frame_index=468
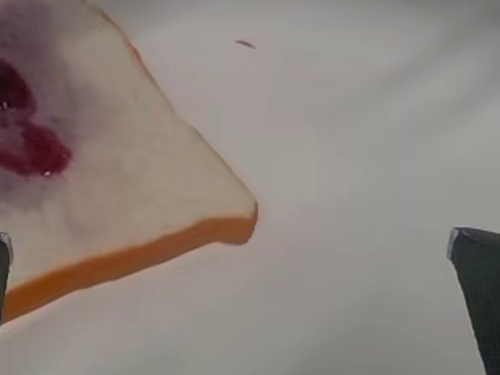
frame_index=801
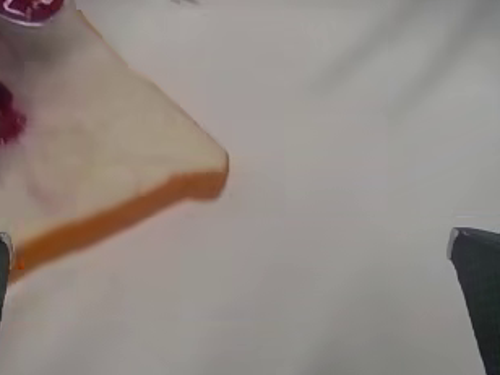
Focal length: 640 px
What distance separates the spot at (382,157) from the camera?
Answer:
198 millimeters
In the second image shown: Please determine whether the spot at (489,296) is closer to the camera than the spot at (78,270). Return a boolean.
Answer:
true
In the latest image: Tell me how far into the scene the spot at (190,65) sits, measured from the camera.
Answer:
204 millimeters
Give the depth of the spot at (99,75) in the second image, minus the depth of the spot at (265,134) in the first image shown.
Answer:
-36 millimeters
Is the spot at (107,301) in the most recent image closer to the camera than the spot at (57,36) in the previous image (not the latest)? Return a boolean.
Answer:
true
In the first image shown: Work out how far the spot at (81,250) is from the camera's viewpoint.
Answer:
153 millimeters
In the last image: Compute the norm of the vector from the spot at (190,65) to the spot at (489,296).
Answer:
133 millimeters
